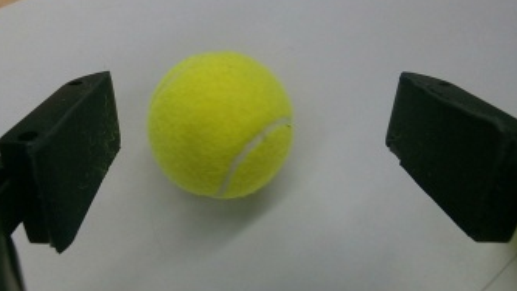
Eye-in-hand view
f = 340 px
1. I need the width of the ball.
Approximately 0.060 m.
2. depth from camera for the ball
Approximately 0.124 m.
